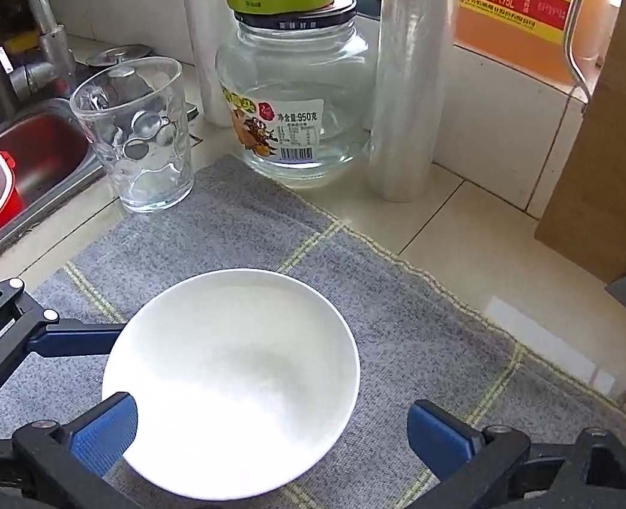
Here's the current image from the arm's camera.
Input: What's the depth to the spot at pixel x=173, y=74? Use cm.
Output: 28.3
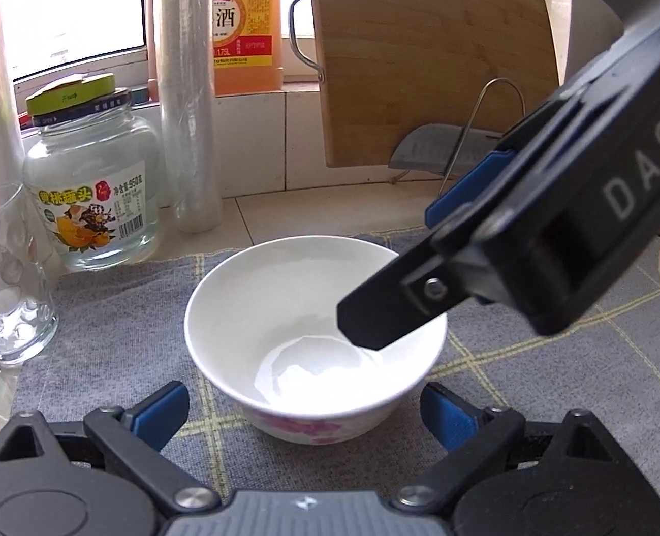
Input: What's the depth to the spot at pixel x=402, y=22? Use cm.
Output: 29.7
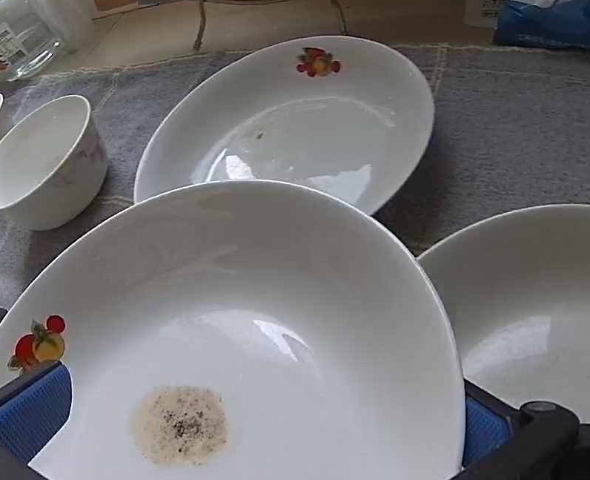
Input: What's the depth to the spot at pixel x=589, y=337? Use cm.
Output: 20.7
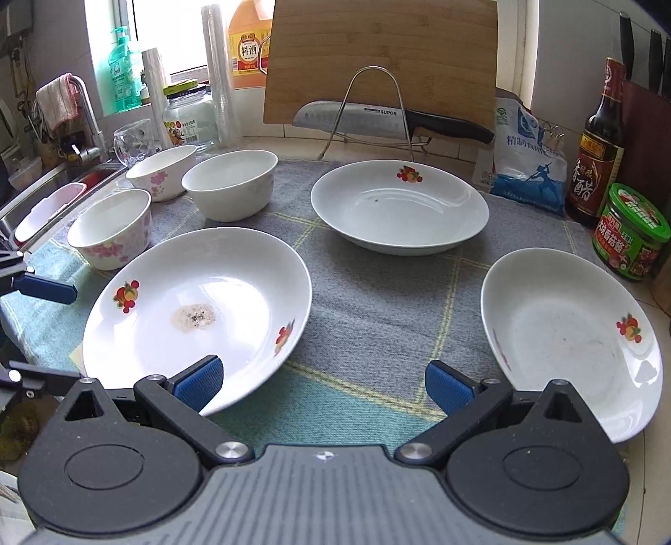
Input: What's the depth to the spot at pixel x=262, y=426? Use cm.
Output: 17.1
